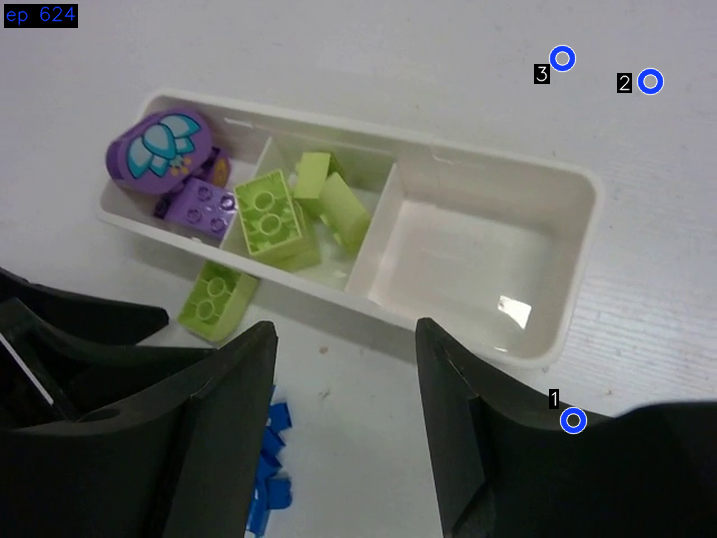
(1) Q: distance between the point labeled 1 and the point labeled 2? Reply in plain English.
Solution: They're about 28.8cm apart.
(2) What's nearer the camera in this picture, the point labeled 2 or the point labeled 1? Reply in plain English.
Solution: Looks like the point labeled 1.
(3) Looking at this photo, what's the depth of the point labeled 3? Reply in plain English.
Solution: It's about 28.8cm away.
